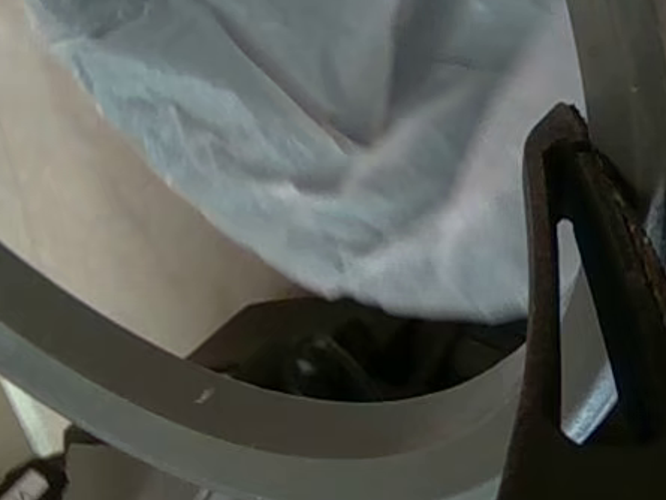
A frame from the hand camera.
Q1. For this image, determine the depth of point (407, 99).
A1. 35.5 cm

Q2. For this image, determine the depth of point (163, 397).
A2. 22.7 cm

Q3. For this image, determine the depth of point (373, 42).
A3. 35.7 cm

